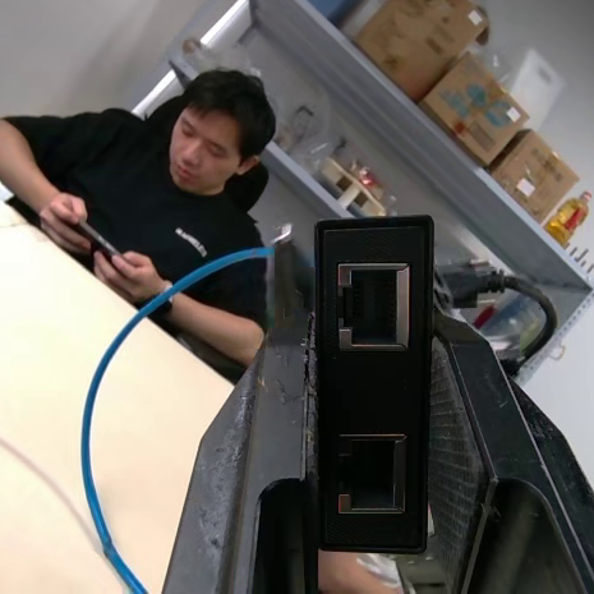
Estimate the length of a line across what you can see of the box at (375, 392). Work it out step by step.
Real size: about 5.8 cm
Edges: (375, 220), (375, 552)
Apparent size = 552 - 220 = 332 px
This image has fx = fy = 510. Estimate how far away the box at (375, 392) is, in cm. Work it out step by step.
Depth = focal length * real size / apparent size = 510 * 5.8 / 332 = 8.9 cm
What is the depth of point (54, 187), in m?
0.96
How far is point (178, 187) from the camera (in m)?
1.02
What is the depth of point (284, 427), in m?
0.06
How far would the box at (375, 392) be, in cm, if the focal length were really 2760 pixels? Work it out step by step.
Depth = focal length * real size / apparent size = 2760 * 5.8 / 332 = 48.2 cm
